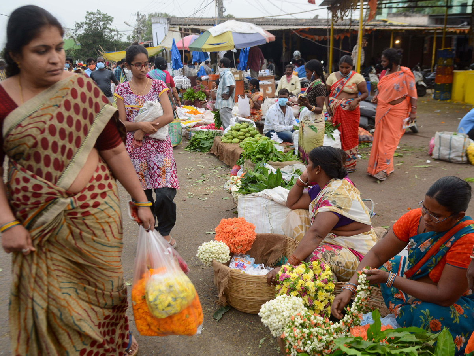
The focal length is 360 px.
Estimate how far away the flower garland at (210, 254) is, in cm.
296.7
